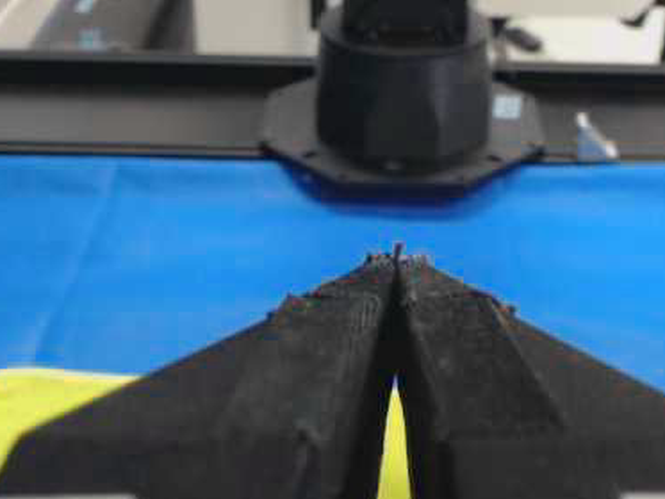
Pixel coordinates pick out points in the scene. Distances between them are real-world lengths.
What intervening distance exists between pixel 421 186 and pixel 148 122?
242mm

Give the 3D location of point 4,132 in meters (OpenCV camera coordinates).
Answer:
(-0.247, -0.088, 0.865)

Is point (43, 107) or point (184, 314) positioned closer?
point (184, 314)

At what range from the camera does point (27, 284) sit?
691 millimetres

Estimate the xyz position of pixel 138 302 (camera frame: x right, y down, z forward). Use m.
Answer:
(-0.025, 0.007, 0.148)

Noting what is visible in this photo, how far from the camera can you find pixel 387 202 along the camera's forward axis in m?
0.767

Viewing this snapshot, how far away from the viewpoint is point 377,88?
0.749 metres

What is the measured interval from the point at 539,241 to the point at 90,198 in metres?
0.305

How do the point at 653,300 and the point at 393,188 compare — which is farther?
the point at 393,188

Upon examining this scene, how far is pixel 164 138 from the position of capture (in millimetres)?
855

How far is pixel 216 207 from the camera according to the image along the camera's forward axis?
0.768 m

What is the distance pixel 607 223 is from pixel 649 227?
28 millimetres

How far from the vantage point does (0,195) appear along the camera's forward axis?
0.786m

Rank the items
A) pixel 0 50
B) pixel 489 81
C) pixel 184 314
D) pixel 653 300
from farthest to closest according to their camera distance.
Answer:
1. pixel 0 50
2. pixel 489 81
3. pixel 184 314
4. pixel 653 300

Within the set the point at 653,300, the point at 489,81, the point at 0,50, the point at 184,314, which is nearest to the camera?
the point at 653,300

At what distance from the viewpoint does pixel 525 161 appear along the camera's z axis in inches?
31.51

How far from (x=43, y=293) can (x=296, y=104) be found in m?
0.271

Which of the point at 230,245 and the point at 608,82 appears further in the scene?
the point at 608,82

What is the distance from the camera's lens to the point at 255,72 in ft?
3.065

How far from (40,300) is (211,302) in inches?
3.93

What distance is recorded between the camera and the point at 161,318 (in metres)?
0.158

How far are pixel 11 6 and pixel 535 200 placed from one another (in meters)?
1.039

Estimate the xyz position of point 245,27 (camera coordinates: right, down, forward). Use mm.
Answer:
(-118, -300, 1539)
